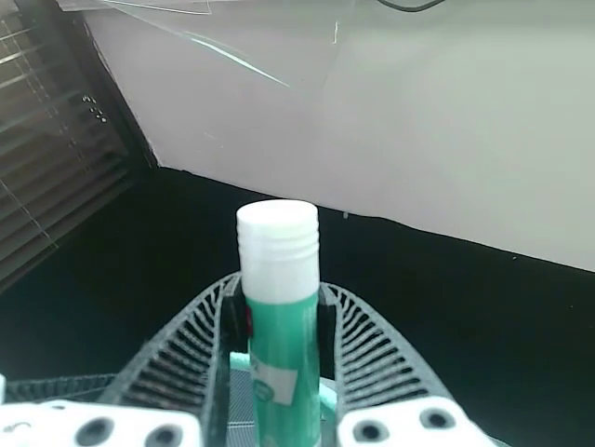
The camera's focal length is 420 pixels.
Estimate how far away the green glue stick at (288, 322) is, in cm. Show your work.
Actual span: about 1.9 cm
Edges: (250, 324), (316, 322)
Span in pixels = sqrt((316 - 250)^2 + (324 - 322)^2) = 66 px
Depth = focal length * actual span / span in pixels = 420 * 1.9 / 66 = 12.1 cm
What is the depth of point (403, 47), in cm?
31.2
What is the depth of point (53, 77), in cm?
53.4
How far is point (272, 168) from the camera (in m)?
0.510
